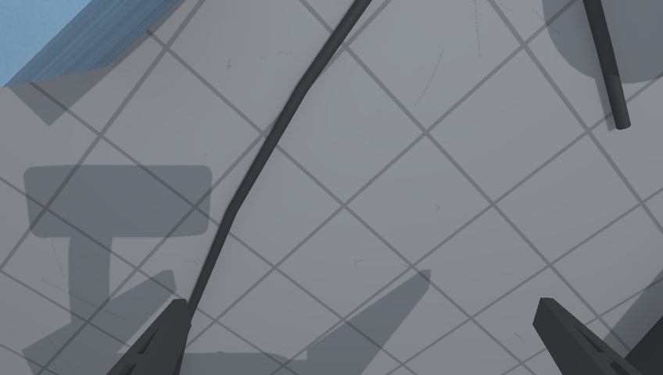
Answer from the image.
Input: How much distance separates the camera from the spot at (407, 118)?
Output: It's roughly 132 mm from the lens.
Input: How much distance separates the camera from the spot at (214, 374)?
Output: It's roughly 185 mm from the lens.
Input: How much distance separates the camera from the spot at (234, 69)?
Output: It's roughly 125 mm from the lens.
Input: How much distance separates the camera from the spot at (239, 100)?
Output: It's roughly 129 mm from the lens.
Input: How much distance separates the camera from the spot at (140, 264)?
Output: It's roughly 157 mm from the lens.
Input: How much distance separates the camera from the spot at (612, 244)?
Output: It's roughly 154 mm from the lens.
